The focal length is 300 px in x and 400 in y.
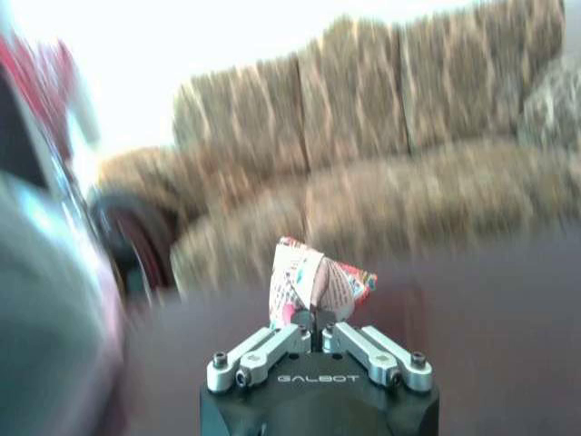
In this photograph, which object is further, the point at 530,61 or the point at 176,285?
the point at 530,61

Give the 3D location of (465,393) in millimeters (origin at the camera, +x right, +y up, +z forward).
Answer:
(238, -178, 404)

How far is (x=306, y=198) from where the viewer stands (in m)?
1.327

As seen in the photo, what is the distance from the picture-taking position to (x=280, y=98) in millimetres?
1591

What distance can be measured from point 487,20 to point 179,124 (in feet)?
5.356

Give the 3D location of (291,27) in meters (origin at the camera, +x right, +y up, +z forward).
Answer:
(-0.005, 0.883, 1.786)

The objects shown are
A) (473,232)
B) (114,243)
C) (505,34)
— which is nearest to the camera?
(473,232)

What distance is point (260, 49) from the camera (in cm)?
182.8

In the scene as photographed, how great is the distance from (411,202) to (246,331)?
28.26 inches

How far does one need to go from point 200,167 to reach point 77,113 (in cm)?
130.9

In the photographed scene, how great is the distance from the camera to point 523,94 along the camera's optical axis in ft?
4.748

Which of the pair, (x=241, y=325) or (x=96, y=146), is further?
(x=96, y=146)

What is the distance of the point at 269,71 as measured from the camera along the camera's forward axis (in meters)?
1.578

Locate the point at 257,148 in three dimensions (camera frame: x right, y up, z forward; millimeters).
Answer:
(-193, 301, 1616)

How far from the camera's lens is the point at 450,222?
39.46 inches

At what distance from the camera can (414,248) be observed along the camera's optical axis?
1.029 m

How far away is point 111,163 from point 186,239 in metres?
0.691

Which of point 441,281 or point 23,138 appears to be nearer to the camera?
point 441,281

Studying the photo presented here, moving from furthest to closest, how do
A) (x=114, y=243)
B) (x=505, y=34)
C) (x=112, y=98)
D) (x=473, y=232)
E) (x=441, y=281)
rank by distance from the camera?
(x=112, y=98) → (x=505, y=34) → (x=114, y=243) → (x=473, y=232) → (x=441, y=281)

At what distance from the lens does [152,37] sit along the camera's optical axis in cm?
185.3

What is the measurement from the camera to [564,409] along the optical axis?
364mm

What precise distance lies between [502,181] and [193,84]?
58.54 inches

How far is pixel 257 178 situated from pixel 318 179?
1.088ft
